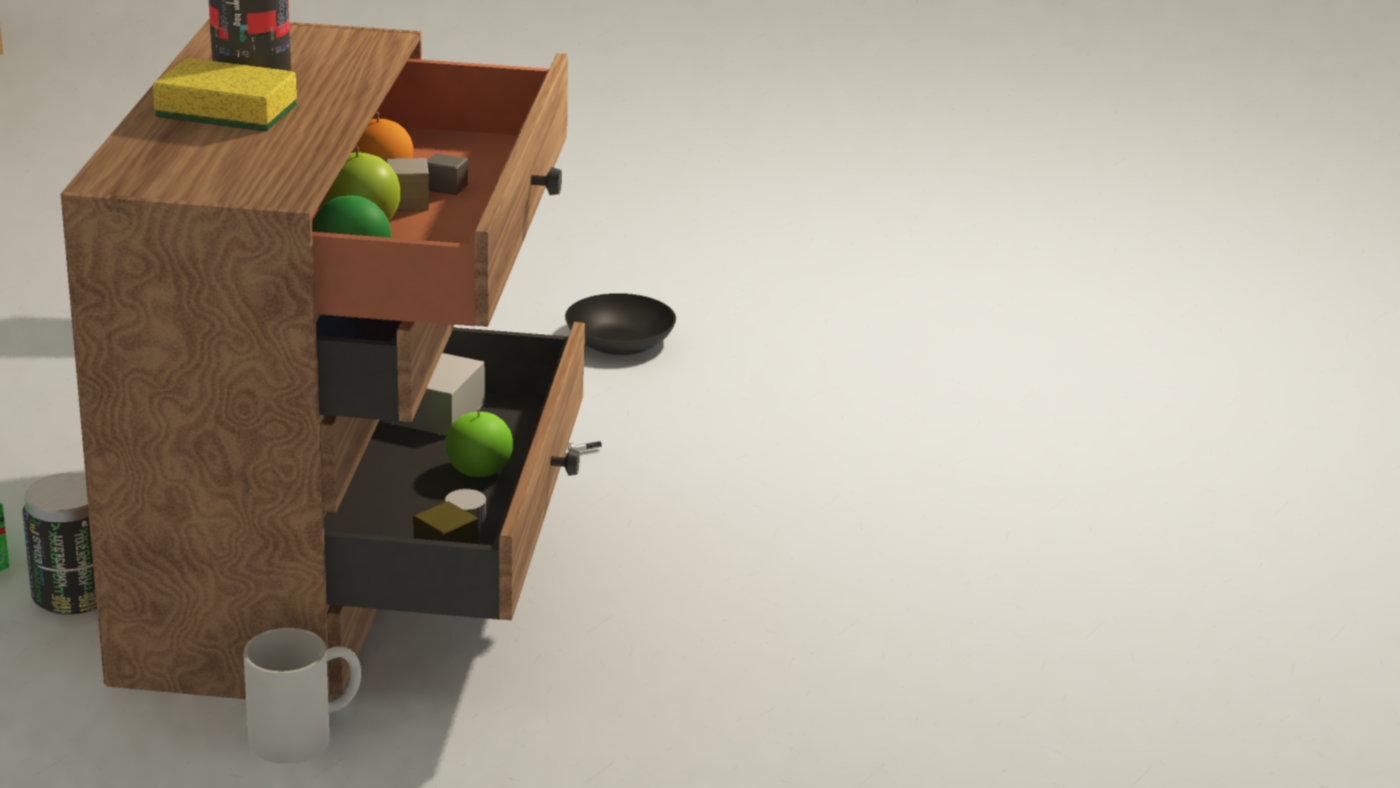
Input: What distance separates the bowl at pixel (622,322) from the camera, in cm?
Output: Roughly 318cm.
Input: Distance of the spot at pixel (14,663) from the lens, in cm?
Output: 248cm.
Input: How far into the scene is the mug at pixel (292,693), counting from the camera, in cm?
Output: 231cm.
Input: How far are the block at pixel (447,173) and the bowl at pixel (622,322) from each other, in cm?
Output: ~73cm
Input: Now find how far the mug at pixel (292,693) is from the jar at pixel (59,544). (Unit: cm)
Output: 35cm
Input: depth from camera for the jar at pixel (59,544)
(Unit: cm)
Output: That's 251cm.
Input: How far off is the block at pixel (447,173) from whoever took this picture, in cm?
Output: It's roughly 248cm from the lens.
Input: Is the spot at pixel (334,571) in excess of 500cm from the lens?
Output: No
